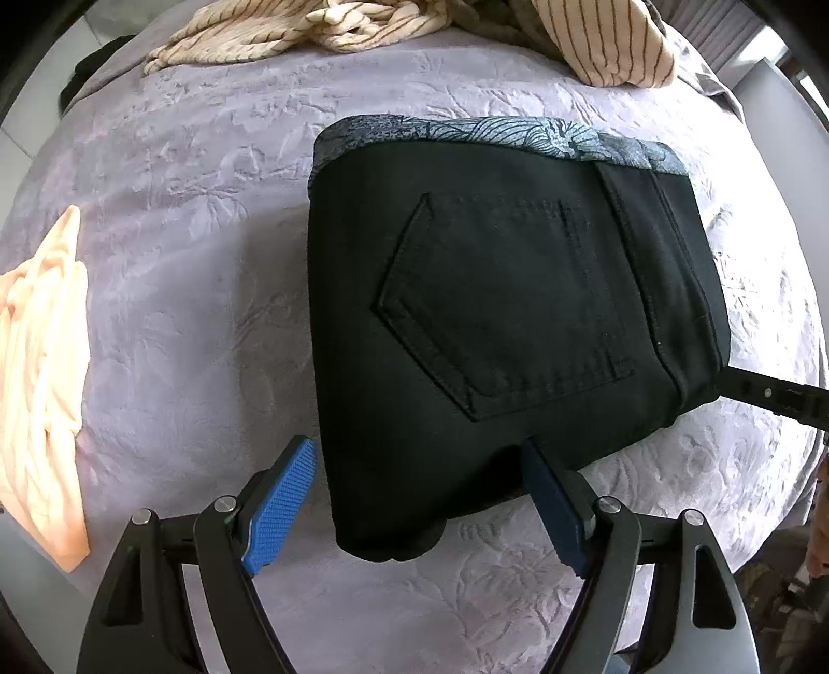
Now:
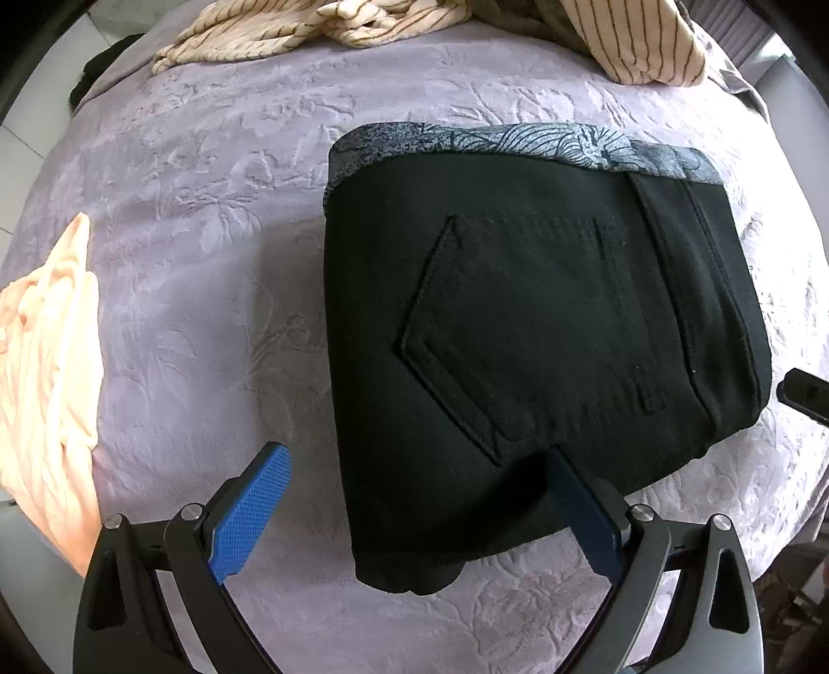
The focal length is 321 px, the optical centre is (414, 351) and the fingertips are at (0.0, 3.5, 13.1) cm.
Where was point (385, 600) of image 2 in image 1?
[365, 581]
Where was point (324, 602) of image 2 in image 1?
[302, 585]
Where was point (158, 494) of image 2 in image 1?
[140, 477]
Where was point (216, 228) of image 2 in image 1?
[205, 216]
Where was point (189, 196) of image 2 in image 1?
[179, 187]
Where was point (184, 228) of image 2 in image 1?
[174, 217]
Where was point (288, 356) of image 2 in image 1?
[270, 332]
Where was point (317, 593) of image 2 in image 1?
[296, 575]
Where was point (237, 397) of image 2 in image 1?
[219, 374]
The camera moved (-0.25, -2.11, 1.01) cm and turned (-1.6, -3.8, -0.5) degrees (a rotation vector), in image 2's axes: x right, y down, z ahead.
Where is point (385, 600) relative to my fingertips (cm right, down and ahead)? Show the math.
Match in image 1: (365, 581)
Lens distortion: too large to triangulate
Depth by eye: about 17.1 cm
Right of the camera: about -2.0 cm
Down from the camera: about 17.1 cm
Offset = (right, down, depth) - fingertips = (-2.0, 17.1, 17.1) - (0.0, 3.5, 13.1) = (-2.0, 13.6, 4.0) cm
Between the fingers? no
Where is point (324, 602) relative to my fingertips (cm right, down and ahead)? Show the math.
Match in image 1: (302, 585)
Lens distortion: too large to triangulate
Depth by eye: about 17.0 cm
Right of the camera: about -6.4 cm
Down from the camera: about 17.9 cm
Offset = (right, down, depth) - fingertips = (-6.4, 17.9, 17.0) - (0.0, 3.5, 13.1) = (-6.4, 14.4, 3.9) cm
Between the fingers? no
